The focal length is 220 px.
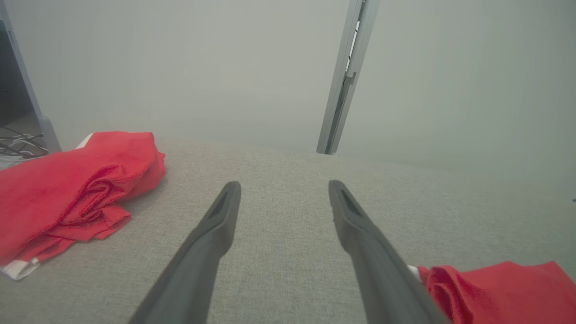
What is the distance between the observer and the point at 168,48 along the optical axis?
23.45 inches

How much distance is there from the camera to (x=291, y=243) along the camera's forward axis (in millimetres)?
224

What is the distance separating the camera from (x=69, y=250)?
18.7 cm

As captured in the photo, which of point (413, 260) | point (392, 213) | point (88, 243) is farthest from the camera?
point (392, 213)

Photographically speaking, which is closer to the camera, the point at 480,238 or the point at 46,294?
the point at 46,294

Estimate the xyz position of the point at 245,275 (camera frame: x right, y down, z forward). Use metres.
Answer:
(-0.037, 0.088, 0.189)

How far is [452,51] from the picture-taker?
1.888ft

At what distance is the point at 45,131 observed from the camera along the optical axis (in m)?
0.729

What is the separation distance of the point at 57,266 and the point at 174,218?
0.097m

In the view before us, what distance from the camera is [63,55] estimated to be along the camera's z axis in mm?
610

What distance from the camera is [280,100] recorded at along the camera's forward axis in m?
0.656

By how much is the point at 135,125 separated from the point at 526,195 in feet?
3.370

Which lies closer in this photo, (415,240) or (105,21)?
(415,240)

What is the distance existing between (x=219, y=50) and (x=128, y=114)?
1.214 feet

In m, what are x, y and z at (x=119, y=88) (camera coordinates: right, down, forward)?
(-0.511, -0.256, 0.656)

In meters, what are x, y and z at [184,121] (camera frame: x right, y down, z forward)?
(-0.327, -0.164, 0.702)

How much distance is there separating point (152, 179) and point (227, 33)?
494 mm

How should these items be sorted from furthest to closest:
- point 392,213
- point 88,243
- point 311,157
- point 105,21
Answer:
1. point 105,21
2. point 311,157
3. point 392,213
4. point 88,243

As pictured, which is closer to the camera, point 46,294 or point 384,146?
point 46,294

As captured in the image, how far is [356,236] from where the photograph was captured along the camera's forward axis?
0.074m

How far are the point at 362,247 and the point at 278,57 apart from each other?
628mm

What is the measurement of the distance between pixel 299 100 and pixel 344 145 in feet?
0.702

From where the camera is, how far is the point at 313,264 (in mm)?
206
